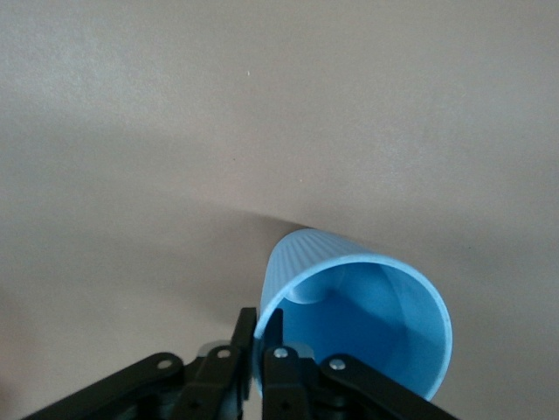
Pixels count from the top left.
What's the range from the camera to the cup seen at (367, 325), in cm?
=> 18.9 cm.
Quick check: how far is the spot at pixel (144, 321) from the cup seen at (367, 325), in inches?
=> 5.8 in.
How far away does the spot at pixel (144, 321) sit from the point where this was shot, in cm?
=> 23.0 cm.
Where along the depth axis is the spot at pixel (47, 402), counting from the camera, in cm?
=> 23.9 cm.
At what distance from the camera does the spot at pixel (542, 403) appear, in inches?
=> 10.3 in.
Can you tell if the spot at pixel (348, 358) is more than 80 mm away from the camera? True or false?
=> True.
